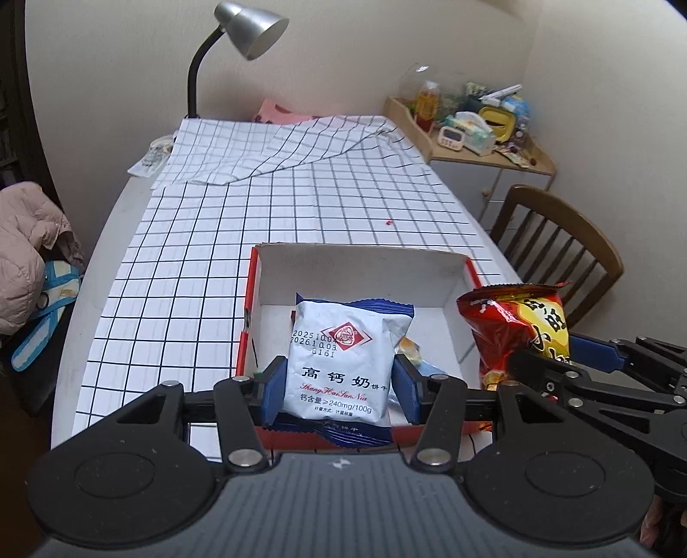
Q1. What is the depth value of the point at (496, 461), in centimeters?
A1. 5.4

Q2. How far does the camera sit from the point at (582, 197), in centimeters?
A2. 88.7

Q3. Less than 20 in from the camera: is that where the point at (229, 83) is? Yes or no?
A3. No.

